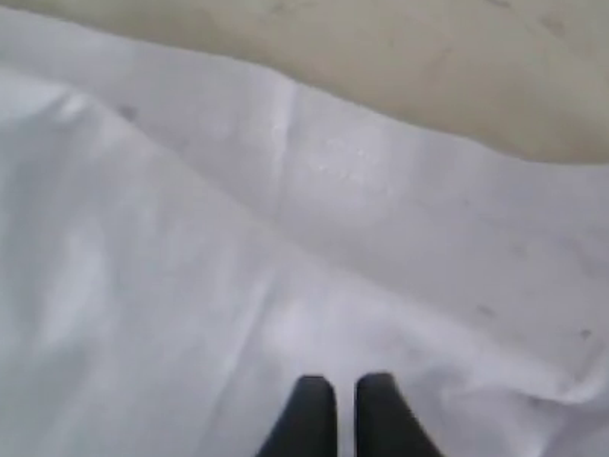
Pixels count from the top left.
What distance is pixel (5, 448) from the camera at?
0.17 meters
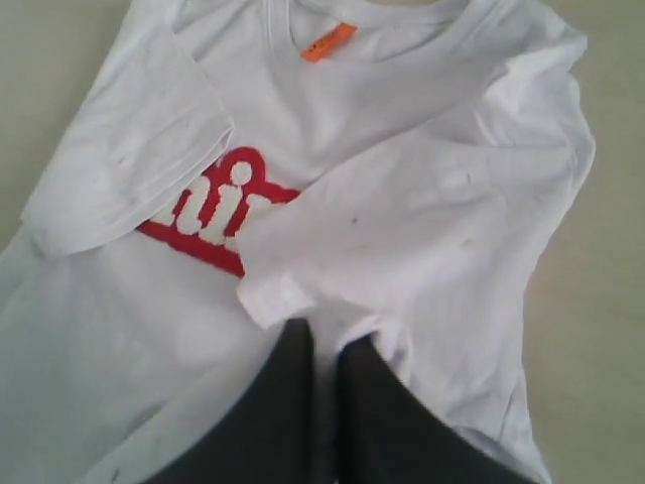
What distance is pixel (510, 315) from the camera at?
0.26 meters
